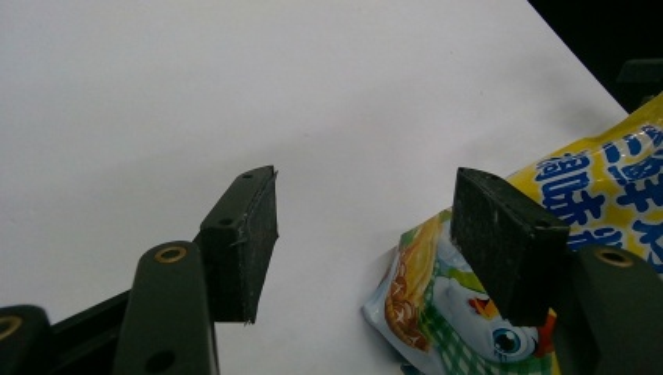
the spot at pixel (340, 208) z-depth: 23 cm
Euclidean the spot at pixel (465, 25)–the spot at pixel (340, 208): 33 cm
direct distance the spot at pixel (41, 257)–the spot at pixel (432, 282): 18 cm
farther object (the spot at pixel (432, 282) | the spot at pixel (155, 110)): The spot at pixel (155, 110)
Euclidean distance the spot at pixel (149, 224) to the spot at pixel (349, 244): 12 cm
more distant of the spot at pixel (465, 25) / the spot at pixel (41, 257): The spot at pixel (465, 25)
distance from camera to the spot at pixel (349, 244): 22 cm
